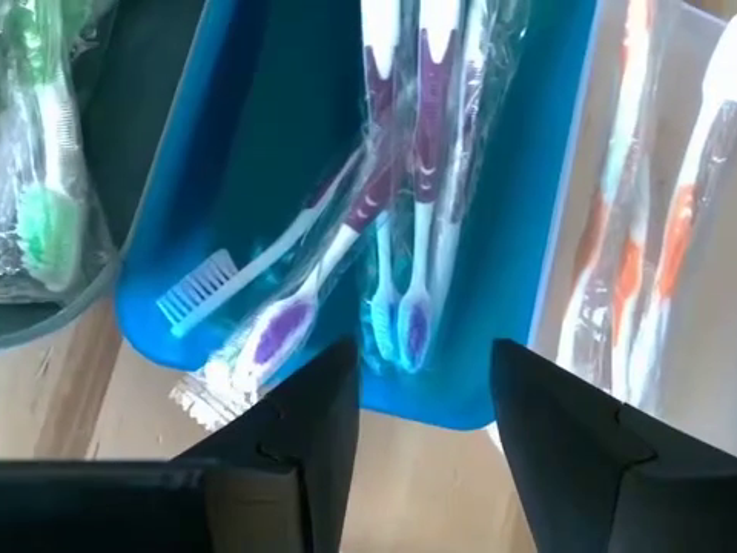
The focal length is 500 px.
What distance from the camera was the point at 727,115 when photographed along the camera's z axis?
0.649ft

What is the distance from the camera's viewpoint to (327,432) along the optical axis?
0.071 m

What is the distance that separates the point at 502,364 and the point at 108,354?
17.3cm

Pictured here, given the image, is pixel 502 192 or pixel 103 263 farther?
pixel 502 192

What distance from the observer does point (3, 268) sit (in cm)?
14.6

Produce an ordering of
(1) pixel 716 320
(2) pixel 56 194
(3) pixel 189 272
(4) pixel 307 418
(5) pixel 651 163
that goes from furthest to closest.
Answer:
(1) pixel 716 320 → (5) pixel 651 163 → (3) pixel 189 272 → (2) pixel 56 194 → (4) pixel 307 418

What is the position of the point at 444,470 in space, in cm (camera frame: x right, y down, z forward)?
(3.5, 9.0, 22.9)

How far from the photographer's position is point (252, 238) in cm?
21.3

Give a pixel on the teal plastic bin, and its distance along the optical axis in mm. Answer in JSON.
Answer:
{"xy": [192, 231], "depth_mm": 191}

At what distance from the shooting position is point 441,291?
0.652 feet

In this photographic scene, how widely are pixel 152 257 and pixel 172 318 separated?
0.021m

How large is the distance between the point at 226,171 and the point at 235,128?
1.9cm

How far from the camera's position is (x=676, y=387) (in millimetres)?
226

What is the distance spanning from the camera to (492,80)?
18.8 centimetres

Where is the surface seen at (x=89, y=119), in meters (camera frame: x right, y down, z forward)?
(-0.113, -0.064, 0.204)

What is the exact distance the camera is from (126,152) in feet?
0.676

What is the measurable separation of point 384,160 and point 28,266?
0.122 meters

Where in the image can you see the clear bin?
(697, 277)
